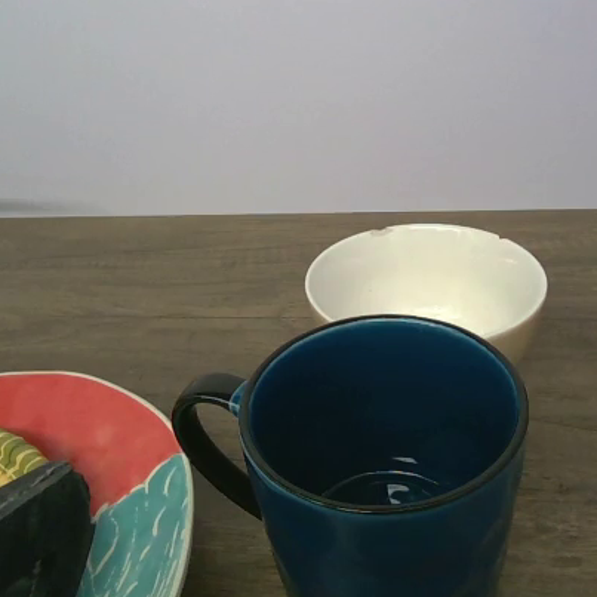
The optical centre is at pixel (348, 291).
> Along the camera's axes (x forward, y right, z down), how many centimeters is the dark blue mug from the gripper's fingertips in x, in y, and in z? Make each value positive if it lies on that axis's positive side of the fingertips.
(14.0, 1.3, 1.9)
